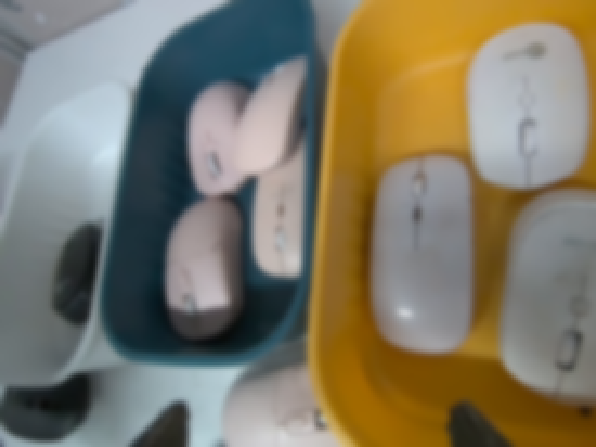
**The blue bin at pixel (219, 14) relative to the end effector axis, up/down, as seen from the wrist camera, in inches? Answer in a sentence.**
In the gripper frame, the blue bin at pixel (219, 14)'s up/down displacement from the approach line is 4.7 inches up.

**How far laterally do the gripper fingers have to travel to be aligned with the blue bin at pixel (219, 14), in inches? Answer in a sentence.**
Measured left/right from the fingertips, the blue bin at pixel (219, 14) sits 3.2 inches to the left.

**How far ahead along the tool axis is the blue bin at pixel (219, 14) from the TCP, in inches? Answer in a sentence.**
Moving straight along its axis, the tool tip reaches the level of the blue bin at pixel (219, 14) after 9.3 inches.

